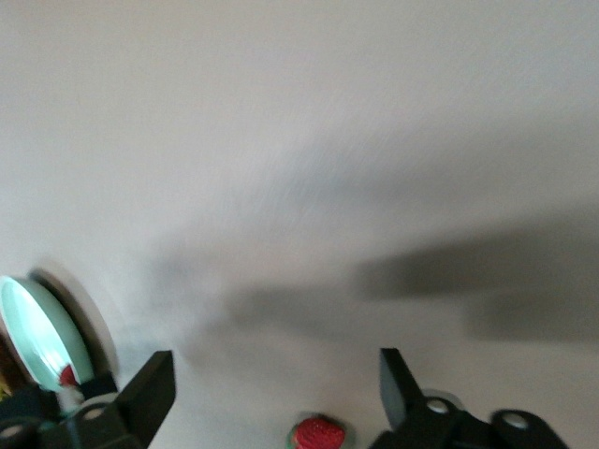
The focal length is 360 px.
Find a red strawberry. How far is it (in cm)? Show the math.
Location: (314, 432)
Edge pixels: (295, 433), (344, 433)
Size in pixels = 344 - 295 = 49 px
Actual size ≈ 3.4 cm
Depth = focal length * actual size / size in pixels = 360 * 3.4 / 49 = 25.0 cm
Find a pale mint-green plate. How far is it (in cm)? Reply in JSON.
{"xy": [47, 339], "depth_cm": 47.3}
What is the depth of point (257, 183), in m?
0.216
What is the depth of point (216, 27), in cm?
20.0
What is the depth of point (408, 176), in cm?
16.7
